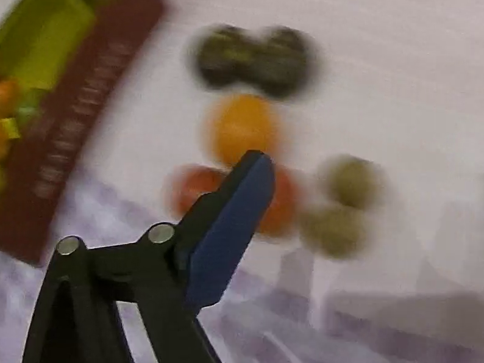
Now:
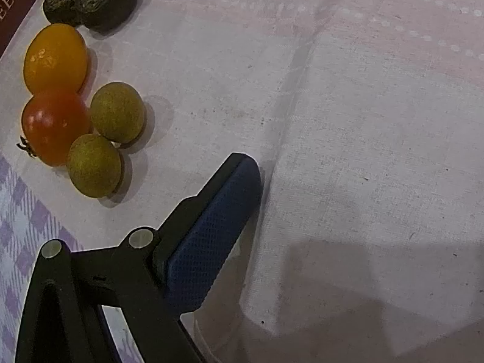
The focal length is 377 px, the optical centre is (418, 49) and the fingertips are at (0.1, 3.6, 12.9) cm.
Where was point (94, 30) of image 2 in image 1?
[271, 95]
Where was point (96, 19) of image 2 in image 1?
[276, 87]
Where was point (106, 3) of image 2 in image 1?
[294, 75]
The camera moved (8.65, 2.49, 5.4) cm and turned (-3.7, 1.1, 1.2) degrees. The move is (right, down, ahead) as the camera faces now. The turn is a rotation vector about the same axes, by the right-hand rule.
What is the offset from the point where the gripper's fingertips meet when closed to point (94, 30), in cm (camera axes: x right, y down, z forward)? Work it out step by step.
Same point in image 1: (271, 95)
Lens distortion: too large to triangulate
Depth ≈ 13.9 cm
Right of the camera ≈ -16.5 cm
Down from the camera ≈ -1.0 cm
From the fingertips = (right, down, depth) − fingertips = (-16.5, -1.0, 13.9) − (0.1, 3.6, 12.9) = (-16.6, -4.6, 1.0) cm
If I closed now, would that point be between the fingertips? no
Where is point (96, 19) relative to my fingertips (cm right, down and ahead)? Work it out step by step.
Same point in image 1: (276, 87)
Lens distortion: too large to triangulate
Depth ≈ 13.6 cm
Right of the camera ≈ -16.1 cm
Down from the camera ≈ -1.5 cm
From the fingertips = (right, down, depth) − fingertips = (-16.1, -1.5, 13.6) − (0.1, 3.6, 12.9) = (-16.2, -5.1, 0.7) cm
If I closed now, would that point be between the fingertips? no
